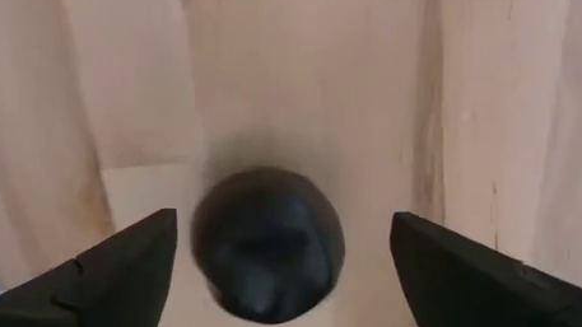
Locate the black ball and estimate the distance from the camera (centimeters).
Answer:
(266, 243), 13.6 centimeters

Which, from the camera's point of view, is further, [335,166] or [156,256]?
[335,166]

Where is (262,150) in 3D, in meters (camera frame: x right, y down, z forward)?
(-0.012, -0.005, 0.166)

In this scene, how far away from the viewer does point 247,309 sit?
5.29 inches

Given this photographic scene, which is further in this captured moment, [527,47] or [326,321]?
[326,321]

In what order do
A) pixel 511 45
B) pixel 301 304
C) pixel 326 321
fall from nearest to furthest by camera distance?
pixel 301 304 < pixel 511 45 < pixel 326 321

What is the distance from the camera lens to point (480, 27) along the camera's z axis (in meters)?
0.15

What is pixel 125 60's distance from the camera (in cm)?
14.8

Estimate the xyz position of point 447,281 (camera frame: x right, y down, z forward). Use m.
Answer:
(0.030, 0.023, 0.084)

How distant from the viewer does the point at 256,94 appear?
0.16 m

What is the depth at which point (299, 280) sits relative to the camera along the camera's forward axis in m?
0.14

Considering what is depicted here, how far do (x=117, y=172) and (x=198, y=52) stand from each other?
0.06 meters

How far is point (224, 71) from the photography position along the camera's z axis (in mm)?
153

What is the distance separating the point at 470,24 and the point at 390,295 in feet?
0.40

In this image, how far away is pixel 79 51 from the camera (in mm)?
145

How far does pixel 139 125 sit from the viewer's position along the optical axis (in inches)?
6.22

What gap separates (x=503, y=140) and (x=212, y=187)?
0.12m

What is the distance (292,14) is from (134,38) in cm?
5.8
